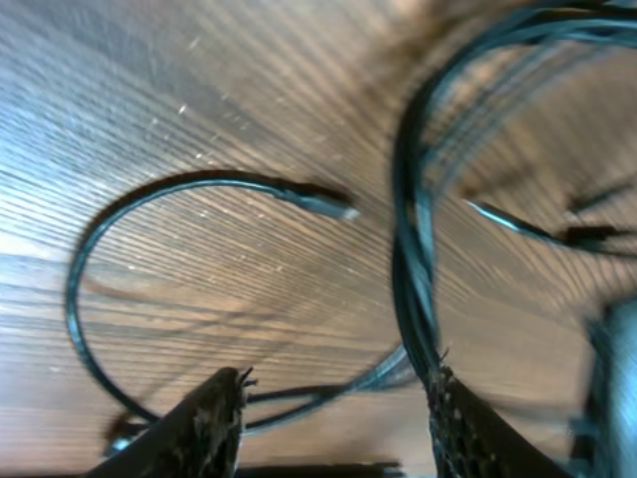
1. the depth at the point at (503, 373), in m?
0.45 m
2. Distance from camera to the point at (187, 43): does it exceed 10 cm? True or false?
true
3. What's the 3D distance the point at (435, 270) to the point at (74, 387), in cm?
22 cm
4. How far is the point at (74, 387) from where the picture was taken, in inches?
10 in
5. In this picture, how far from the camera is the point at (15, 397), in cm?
24 cm
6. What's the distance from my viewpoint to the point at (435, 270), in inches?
11 in
